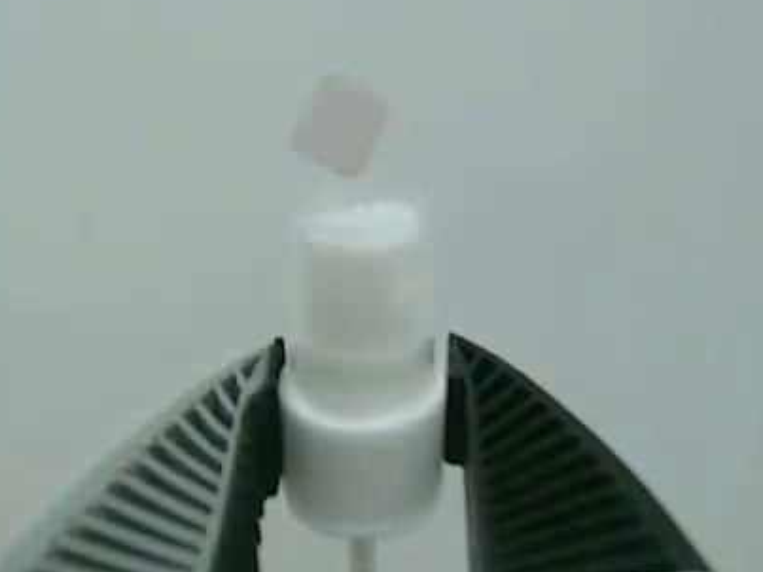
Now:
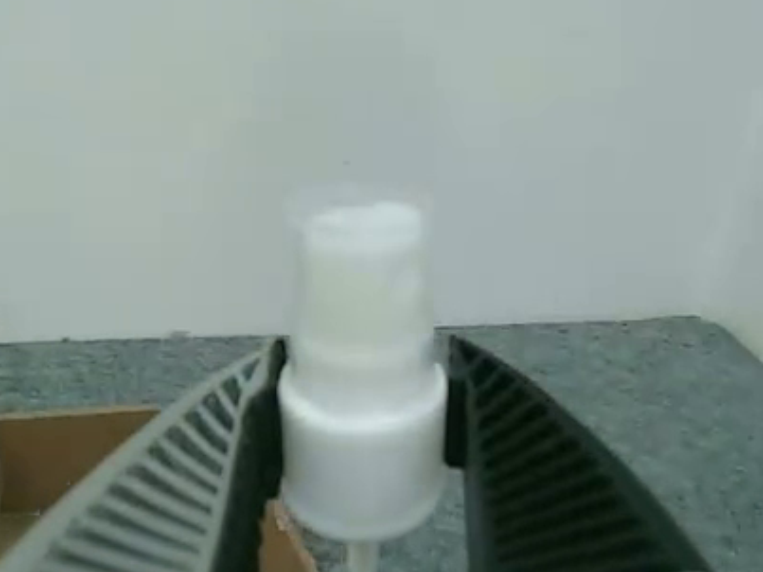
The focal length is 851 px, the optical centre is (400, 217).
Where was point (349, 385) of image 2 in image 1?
moved
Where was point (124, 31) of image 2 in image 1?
[142, 336]
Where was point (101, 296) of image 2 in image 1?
out of view
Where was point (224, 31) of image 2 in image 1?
[228, 346]
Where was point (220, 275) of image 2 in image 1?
out of view
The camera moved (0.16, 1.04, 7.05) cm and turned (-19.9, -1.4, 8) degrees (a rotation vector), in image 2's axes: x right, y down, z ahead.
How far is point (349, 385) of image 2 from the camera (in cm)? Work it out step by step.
Match in image 1: it moved, so can't triangulate
Estimated depth ~ 11.5 cm
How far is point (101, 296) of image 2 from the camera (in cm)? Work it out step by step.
Match in image 1: out of view, so can't triangulate
Estimated depth ~ 54.3 cm
